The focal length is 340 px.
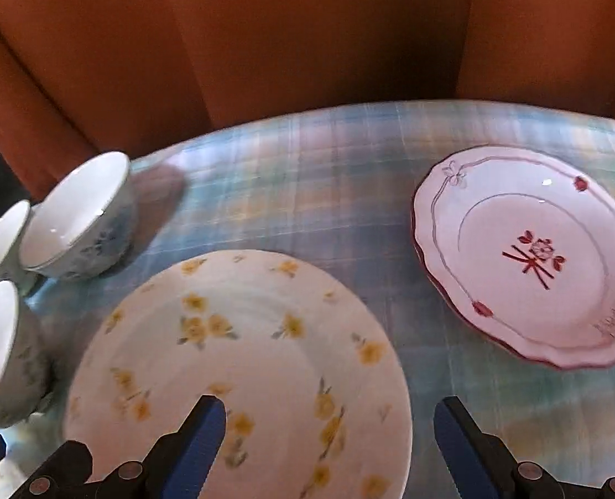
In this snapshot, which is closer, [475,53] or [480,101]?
[475,53]

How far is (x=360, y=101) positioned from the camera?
336 millimetres

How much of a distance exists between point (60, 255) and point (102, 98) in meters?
0.211

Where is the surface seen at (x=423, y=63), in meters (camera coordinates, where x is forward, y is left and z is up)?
(0.290, -0.109, 0.190)

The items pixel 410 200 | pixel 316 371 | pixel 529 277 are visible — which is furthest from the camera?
pixel 410 200

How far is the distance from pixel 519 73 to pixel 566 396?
0.999 feet

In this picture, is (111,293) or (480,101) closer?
(111,293)

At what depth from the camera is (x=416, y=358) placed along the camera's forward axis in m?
0.175

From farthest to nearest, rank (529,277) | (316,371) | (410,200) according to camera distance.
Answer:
1. (410,200)
2. (529,277)
3. (316,371)

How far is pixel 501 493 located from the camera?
0.166 ft

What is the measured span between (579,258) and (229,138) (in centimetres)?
32.9

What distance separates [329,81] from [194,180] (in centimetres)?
16.6

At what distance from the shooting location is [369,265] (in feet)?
0.717

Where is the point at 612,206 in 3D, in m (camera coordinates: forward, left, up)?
(0.177, -0.221, 0.046)

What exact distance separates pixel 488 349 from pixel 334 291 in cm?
9.5

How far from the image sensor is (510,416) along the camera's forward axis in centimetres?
14.2

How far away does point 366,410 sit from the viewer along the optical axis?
5.27 inches

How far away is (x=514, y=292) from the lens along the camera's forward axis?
7.17 inches

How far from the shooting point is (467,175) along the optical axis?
219 millimetres

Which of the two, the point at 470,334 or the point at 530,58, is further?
the point at 530,58

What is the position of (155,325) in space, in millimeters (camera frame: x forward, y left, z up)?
(193, 95, -43)

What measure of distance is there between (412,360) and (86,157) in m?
0.433

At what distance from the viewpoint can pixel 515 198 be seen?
8.68 inches
